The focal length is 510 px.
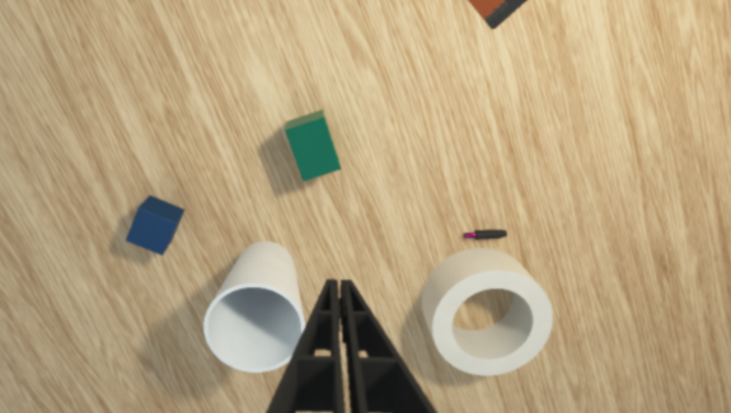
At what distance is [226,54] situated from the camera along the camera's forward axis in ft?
1.421

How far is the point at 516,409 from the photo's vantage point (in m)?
0.599

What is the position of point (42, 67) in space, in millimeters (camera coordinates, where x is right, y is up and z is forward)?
(-289, 124, 419)

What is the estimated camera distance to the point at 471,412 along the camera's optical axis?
0.595m

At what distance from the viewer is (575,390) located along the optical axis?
1.960 feet

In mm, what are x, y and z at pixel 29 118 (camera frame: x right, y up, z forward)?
(-309, 80, 433)

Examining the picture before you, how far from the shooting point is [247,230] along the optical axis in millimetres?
493

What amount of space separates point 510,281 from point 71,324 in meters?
0.439

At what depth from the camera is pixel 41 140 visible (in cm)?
44.1

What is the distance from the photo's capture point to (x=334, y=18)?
0.433m

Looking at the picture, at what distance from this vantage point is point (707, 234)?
1.790 feet
